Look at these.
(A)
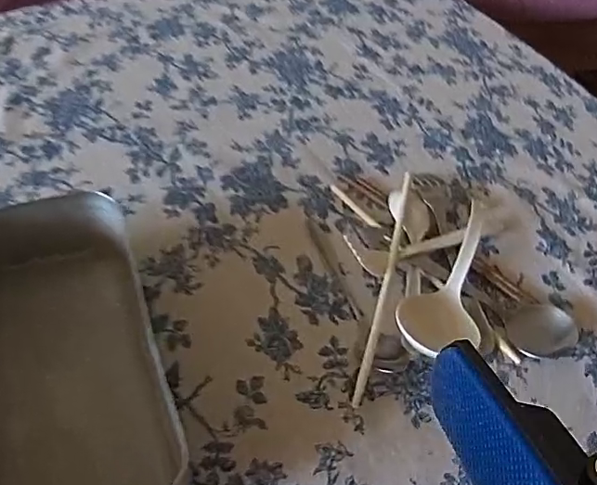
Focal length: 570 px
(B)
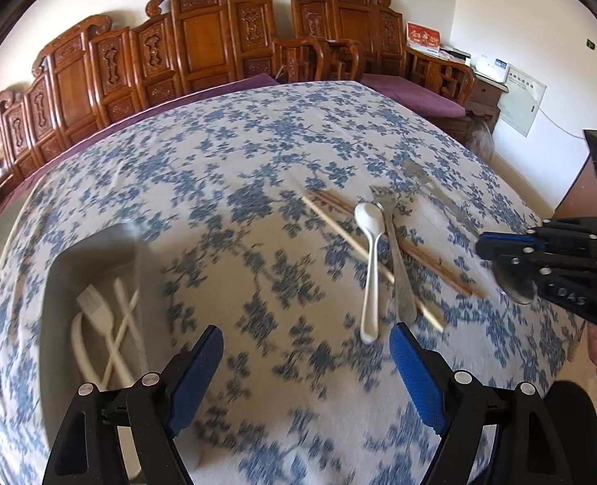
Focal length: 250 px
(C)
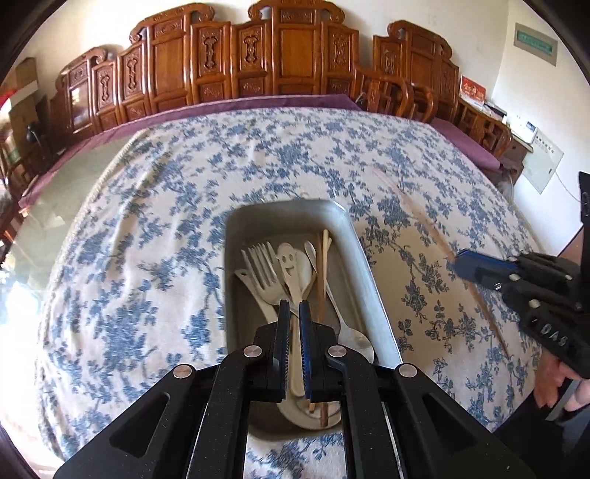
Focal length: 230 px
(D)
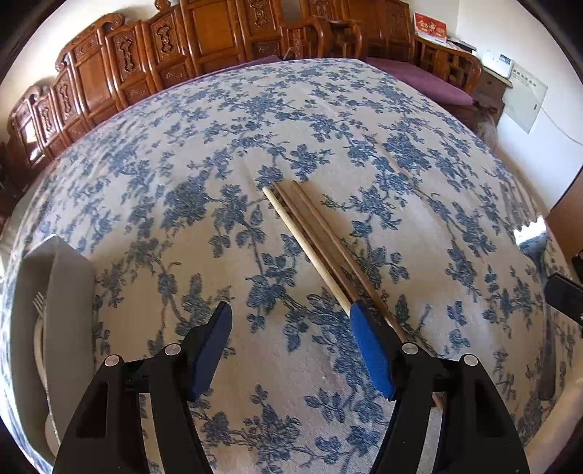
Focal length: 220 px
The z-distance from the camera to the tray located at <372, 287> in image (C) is 0.176 m.
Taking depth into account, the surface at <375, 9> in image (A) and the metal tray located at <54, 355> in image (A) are 0.597 m apart.
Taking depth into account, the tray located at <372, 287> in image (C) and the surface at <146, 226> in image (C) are 0.300 m apart.
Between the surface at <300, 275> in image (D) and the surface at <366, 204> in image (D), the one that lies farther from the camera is the surface at <366, 204> in image (D).
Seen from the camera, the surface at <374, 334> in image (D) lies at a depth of 0.086 m.
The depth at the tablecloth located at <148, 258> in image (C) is 0.242 m.
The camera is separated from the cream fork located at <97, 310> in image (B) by 0.173 m.
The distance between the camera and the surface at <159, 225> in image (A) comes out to 0.406 m.
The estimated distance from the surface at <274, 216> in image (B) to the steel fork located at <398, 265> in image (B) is 0.133 m.
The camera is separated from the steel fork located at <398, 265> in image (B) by 0.212 m.
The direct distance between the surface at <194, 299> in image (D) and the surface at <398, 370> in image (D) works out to 0.128 m.
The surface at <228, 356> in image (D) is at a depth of 0.120 m.
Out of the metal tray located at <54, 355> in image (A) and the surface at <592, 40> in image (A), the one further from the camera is the surface at <592, 40> in image (A).
